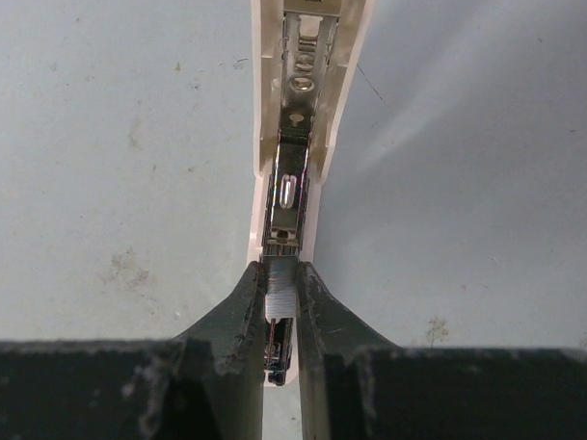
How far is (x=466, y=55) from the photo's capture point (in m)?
0.197

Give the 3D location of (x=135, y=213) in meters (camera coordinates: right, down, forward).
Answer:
(-0.074, -0.003, 0.193)

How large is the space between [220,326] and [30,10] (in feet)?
0.634

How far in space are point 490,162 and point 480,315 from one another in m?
0.072

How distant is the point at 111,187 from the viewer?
0.192 m

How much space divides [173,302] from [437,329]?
0.125 m

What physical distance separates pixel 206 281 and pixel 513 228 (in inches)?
5.77

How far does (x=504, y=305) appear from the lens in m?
0.198

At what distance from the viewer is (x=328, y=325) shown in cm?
8.9

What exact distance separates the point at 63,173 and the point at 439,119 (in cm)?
17.9

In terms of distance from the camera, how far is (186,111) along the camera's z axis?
0.193 m

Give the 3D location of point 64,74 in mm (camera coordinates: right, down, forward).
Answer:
(-108, -69, 191)

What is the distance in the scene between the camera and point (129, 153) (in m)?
0.192

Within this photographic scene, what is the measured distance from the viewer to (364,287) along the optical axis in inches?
7.70

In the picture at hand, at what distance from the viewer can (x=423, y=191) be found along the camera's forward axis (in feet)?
0.644

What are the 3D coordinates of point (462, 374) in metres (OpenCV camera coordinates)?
(0.013, 0.012, 0.033)

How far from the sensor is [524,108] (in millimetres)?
198

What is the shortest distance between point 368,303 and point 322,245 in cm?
3.5
